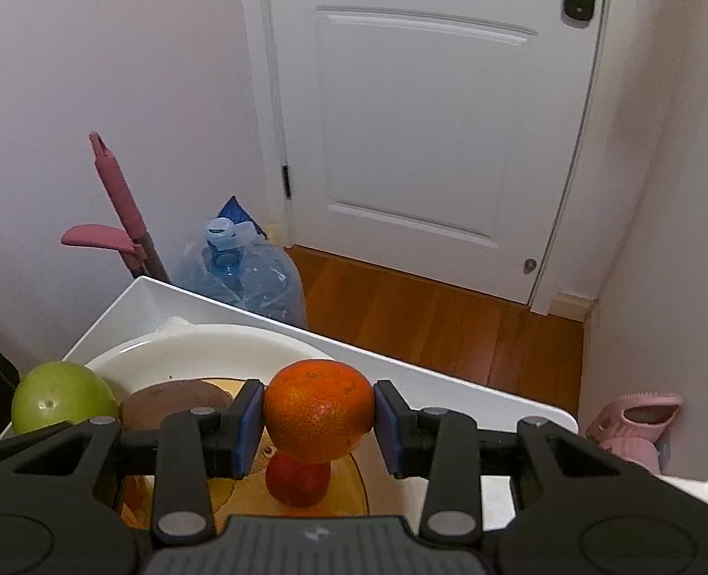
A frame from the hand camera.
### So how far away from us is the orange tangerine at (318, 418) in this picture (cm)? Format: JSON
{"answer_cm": 11.8}

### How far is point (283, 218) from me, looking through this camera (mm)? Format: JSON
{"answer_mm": 1403}

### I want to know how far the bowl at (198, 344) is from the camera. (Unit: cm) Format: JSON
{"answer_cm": 23.9}

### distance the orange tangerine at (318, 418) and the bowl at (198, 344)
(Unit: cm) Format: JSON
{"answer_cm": 14.3}

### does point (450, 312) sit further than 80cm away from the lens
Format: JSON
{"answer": true}

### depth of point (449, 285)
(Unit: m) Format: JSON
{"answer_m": 1.373}

